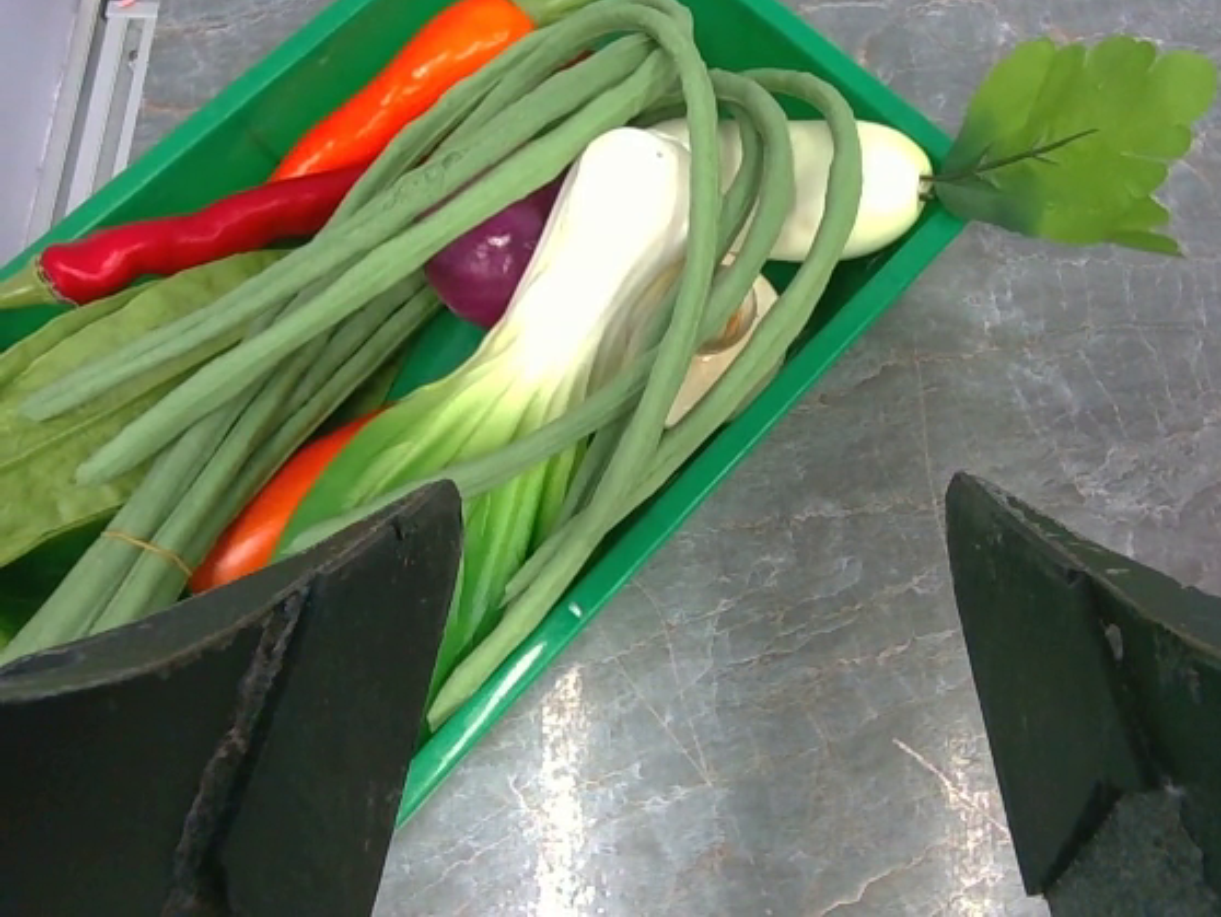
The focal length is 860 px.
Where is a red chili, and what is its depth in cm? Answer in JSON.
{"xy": [71, 272], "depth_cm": 29.6}
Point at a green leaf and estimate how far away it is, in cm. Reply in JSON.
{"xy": [1073, 134], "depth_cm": 28.3}
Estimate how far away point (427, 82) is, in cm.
35.9
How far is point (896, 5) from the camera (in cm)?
42.2
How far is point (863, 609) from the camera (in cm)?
35.0
